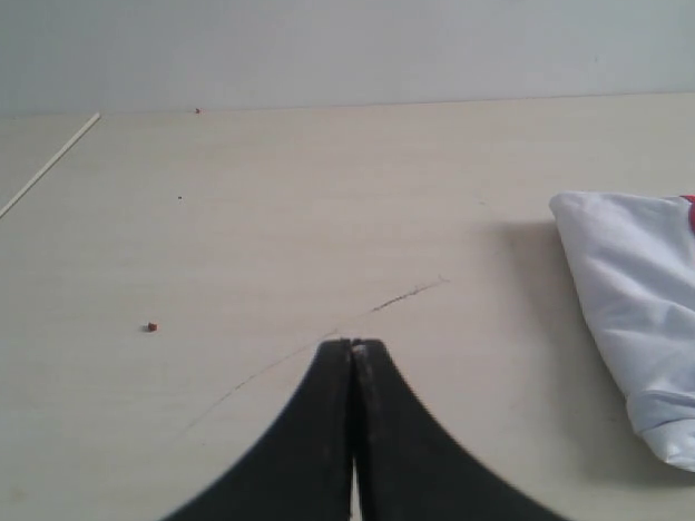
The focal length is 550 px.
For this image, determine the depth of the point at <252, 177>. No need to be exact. 54 centimeters
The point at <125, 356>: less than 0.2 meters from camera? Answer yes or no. No
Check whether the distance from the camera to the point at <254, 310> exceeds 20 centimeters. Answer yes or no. Yes
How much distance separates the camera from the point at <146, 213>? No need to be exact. 50 centimeters
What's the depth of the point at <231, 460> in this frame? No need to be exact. 30 centimeters
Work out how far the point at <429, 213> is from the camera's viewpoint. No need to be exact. 47 centimeters
